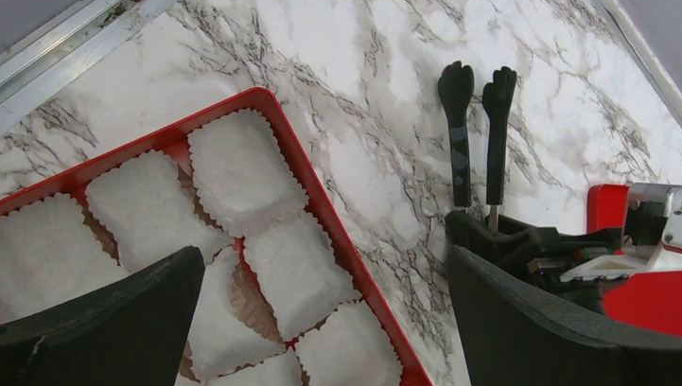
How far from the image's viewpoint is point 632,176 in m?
0.462

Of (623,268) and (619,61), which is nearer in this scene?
(623,268)

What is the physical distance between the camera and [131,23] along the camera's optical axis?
30.3 cm

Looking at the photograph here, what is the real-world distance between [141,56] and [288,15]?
117mm

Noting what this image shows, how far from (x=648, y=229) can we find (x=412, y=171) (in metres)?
0.183

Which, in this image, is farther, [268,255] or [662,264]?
[268,255]

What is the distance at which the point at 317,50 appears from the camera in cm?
34.0

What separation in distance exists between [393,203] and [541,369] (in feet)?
0.896

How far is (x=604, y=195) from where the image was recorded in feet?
1.427

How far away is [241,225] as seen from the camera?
0.285 meters

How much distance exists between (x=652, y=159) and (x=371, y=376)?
419 millimetres

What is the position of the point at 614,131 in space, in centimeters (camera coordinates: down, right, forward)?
(-7.0, 30.8, 45.7)

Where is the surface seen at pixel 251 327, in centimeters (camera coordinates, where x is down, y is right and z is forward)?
(9.5, -6.3, 28.5)

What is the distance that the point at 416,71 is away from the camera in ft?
1.222

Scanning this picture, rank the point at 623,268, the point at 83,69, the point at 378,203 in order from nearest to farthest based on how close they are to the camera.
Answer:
1. the point at 623,268
2. the point at 83,69
3. the point at 378,203

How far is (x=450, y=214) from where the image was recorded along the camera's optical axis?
35.7 cm

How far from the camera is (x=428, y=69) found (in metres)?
0.376

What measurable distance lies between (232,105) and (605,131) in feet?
1.345

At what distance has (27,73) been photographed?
0.285m

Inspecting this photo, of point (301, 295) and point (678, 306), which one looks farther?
point (678, 306)

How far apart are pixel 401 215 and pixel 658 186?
18.4 cm

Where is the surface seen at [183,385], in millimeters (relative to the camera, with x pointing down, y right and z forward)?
(128, -104, 268)

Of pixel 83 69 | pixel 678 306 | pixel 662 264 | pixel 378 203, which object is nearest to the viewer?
pixel 662 264
